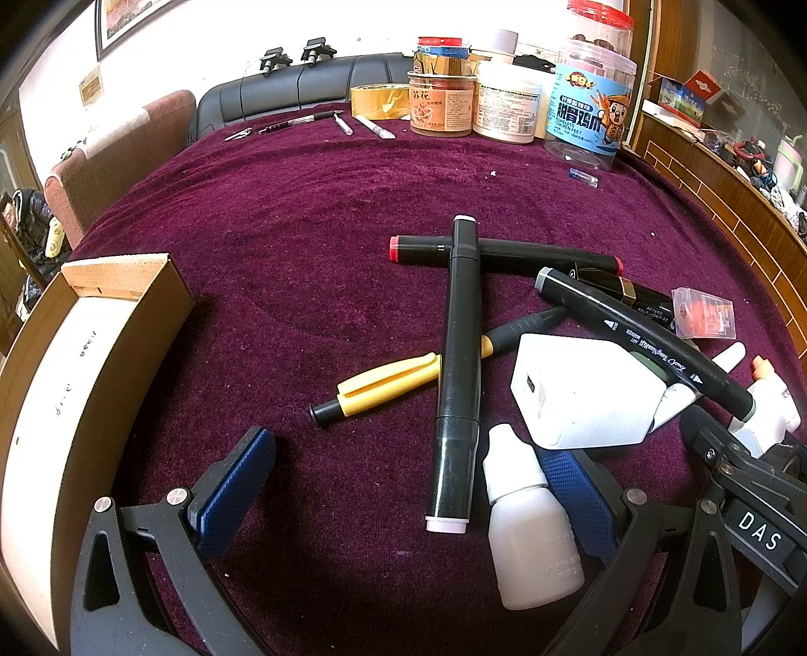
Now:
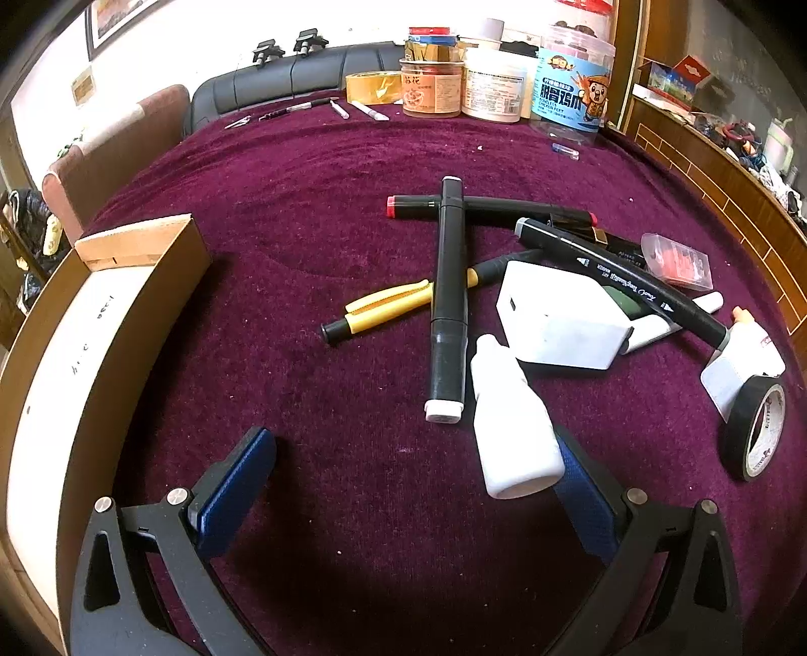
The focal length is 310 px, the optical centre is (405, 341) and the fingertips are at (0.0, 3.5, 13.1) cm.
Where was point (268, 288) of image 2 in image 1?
[252, 346]
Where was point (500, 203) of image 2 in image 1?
[518, 248]
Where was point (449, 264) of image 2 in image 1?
[460, 339]
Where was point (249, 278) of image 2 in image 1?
[233, 330]
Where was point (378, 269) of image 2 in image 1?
[377, 330]
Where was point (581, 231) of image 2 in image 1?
[607, 283]
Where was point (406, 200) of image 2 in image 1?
[412, 242]
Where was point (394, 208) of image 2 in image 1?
[398, 251]
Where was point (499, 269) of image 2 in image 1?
[516, 335]
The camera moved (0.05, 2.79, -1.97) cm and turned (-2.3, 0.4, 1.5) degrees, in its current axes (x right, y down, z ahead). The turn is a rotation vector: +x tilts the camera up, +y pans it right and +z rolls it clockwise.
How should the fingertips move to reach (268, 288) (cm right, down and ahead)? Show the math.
Match in image 1: (252, 346)
Lens distortion: too large to triangulate
Depth ≈ 15.6 cm
Right of the camera ≈ -7.5 cm
Down from the camera ≈ -2.9 cm
From the fingertips = (right, down, depth) - fingertips = (-7.5, -2.9, 15.6) - (0.0, 3.5, 13.1) = (-7.5, -6.4, 2.5) cm
If I closed now, would that point be between the fingertips? no
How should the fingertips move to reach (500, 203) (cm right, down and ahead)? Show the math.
Match in image 1: (518, 248)
Lens distortion: too large to triangulate
Depth ≈ 17.6 cm
Right of the camera ≈ 6.0 cm
Down from the camera ≈ -8.8 cm
From the fingertips = (right, down, depth) - fingertips = (6.0, -8.8, 17.6) - (0.0, 3.5, 13.1) = (6.0, -12.3, 4.5) cm
If I closed now, would that point be between the fingertips? no
